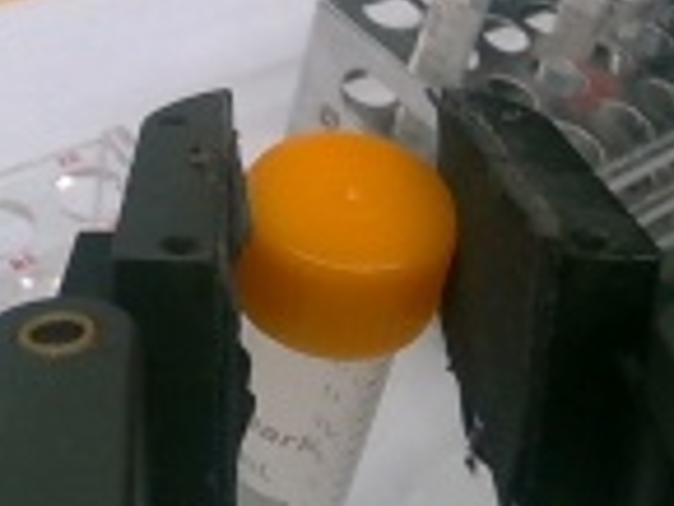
Q: I want the one farther from the camera, the spot at pixel (397, 447) or the spot at pixel (420, 280).
A: The spot at pixel (397, 447) is further away.
Q: The spot at pixel (327, 90) or the spot at pixel (560, 225), which one's closer?
A: The spot at pixel (560, 225) is closest.
Q: Work out whether the spot at pixel (262, 359) or the spot at pixel (146, 299) is the more distant one.
A: That's the spot at pixel (262, 359).
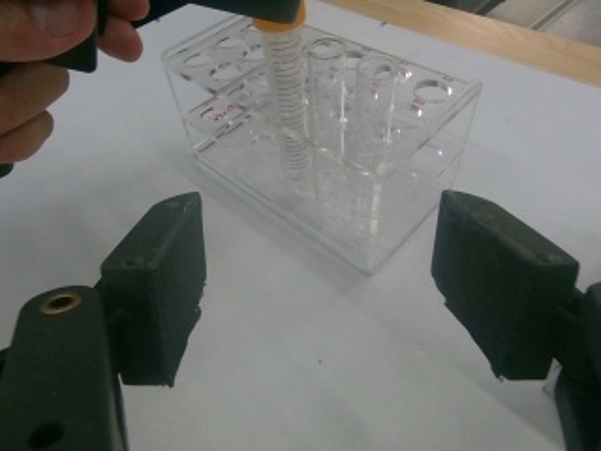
Q: I want the one farther from the camera, the spot at pixel (506, 36) or the spot at pixel (186, 205).
A: The spot at pixel (506, 36) is further away.
Q: The spot at pixel (139, 265) or the spot at pixel (429, 194), which one's closer?
A: The spot at pixel (139, 265) is closest.
Q: Work out whether the spot at pixel (25, 380) or the spot at pixel (19, 228) is the more distant one.
A: That's the spot at pixel (19, 228).
